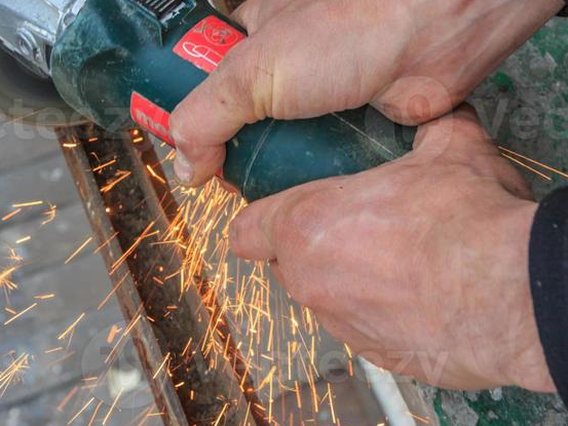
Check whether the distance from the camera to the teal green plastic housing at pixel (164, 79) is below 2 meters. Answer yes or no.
yes
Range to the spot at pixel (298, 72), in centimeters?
66.3 centimeters
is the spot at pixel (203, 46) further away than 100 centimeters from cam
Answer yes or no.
no
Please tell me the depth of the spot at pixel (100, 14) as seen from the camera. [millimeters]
713 millimeters
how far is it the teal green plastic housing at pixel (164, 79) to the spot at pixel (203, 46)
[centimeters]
2.7 centimeters
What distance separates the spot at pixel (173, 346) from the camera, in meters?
0.729 meters
